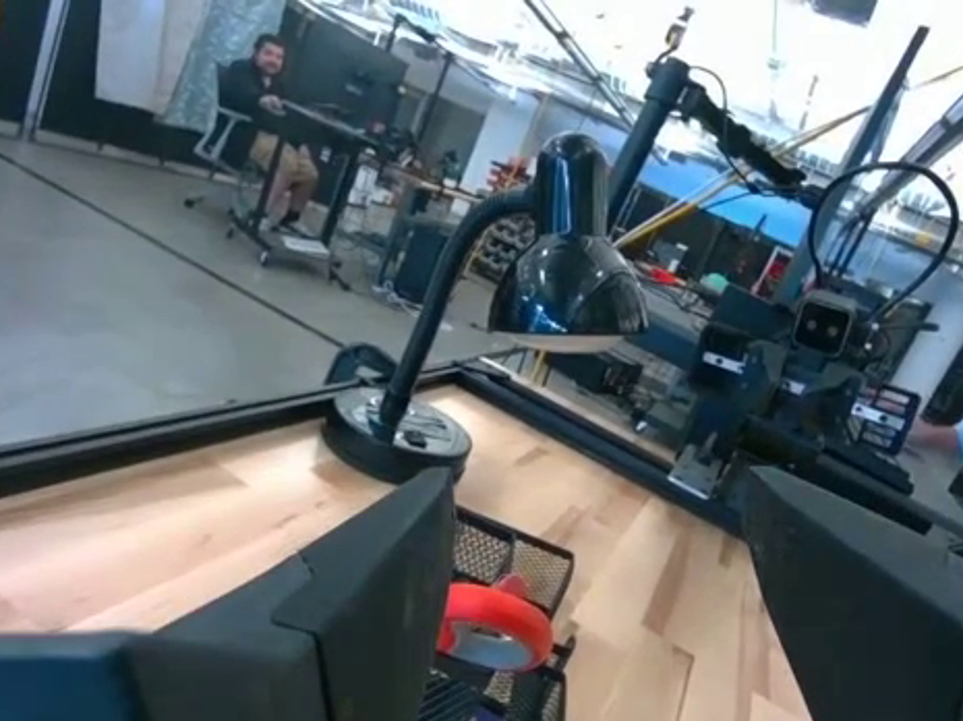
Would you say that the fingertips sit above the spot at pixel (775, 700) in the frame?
Yes.
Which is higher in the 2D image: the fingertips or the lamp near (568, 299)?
In the 2D image, the lamp near (568, 299) appears higher than the fingertips.
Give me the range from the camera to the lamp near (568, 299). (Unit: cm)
Relative to the camera, the lamp near (568, 299) sits at a depth of 48.7 cm.
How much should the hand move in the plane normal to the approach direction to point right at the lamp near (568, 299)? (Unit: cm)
In the tool frame, pointing the fingers straight at the lamp near (568, 299) calls for a shift of 0.9 cm right and 5.6 cm down.
